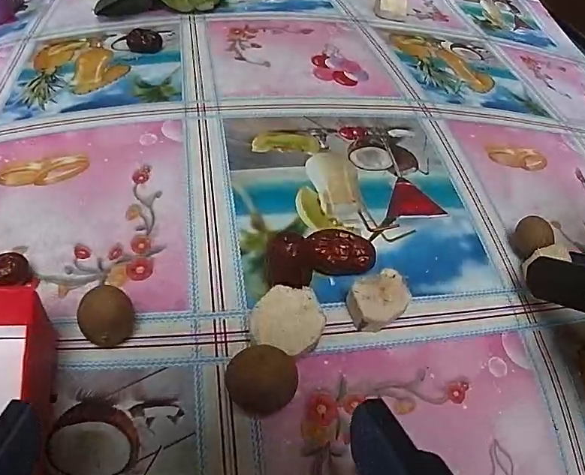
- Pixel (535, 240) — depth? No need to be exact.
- Roughly 0.21 metres from the viewpoint.
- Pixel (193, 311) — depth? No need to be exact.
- Roughly 0.18 metres from the viewpoint.
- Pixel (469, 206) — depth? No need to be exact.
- Roughly 0.24 metres from the viewpoint.
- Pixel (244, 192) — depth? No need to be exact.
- Roughly 0.22 metres from the viewpoint.
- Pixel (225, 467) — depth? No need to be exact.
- Roughly 0.14 metres from the viewpoint.
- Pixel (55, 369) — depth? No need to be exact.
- Roughly 0.15 metres from the viewpoint.
